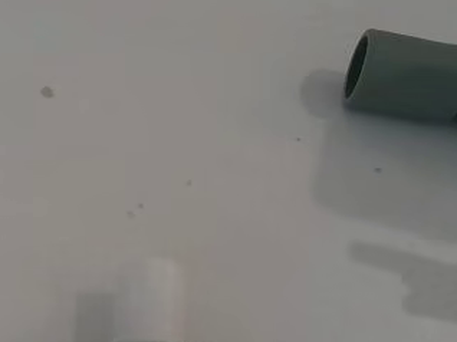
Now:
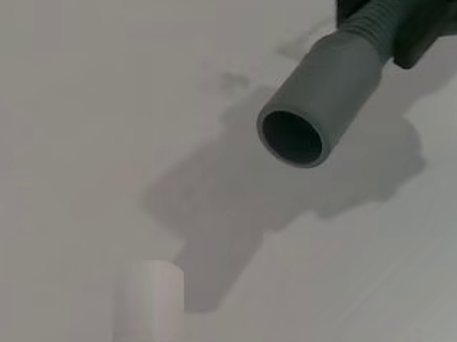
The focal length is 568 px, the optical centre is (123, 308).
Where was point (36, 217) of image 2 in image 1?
[167, 103]
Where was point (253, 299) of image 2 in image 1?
[404, 317]
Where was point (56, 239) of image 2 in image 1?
[183, 139]
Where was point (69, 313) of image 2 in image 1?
[170, 234]
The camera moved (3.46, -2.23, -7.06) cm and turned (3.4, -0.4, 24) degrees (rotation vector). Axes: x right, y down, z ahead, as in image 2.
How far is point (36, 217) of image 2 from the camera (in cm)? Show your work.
Same point in image 1: (167, 103)
Lens distortion: small
With the camera's turn undone = (167, 103) rotated by (-3.4, 0.4, -24) degrees = (91, 138)
Parallax in y = 138 - 217 = -79 px
Pixels from centre = 138 - 308 = -170 px
Depth = (focal length * move down - pixels from centre * move ahead) / parallax = (568 * (-2.23) - (-170) * (-7.06)) / (-79) = (-1266.64 - 1200.2) / (-79) = -2466.84 / (-79) = 31.2 cm
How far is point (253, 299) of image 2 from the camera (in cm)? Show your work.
Same point in image 1: (404, 317)
Lens distortion: small
With the camera's turn undone = (404, 317) rotated by (-3.4, 0.4, -24) degrees = (394, 234)
Parallax in x = 394 - 253 = 141 px
Pixels from centre = 394 - 123 = 271 px
Depth = (focal length * move right - pixels from centre * move ahead) / parallax = (568 * 3.46 - 271 * (-7.06)) / 141 = (1965.28 - (-1913.26)) / 141 = 3878.54 / 141 = 27.5 cm
